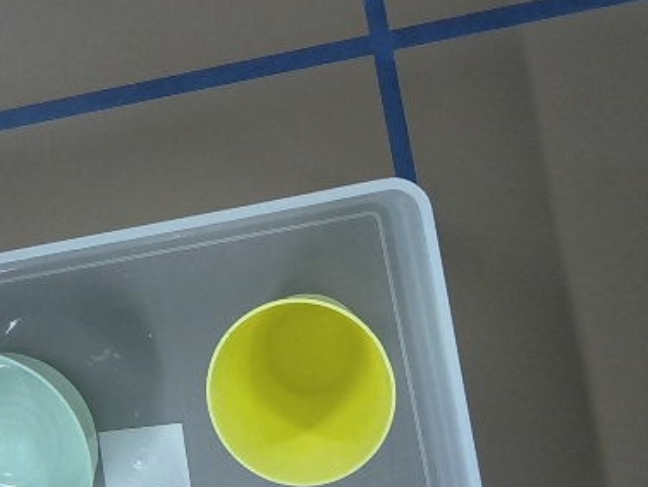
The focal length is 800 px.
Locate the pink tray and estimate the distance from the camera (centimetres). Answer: not in the image
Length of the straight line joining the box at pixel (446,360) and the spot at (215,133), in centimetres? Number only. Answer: 16.5
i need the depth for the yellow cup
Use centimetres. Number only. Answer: 40.5
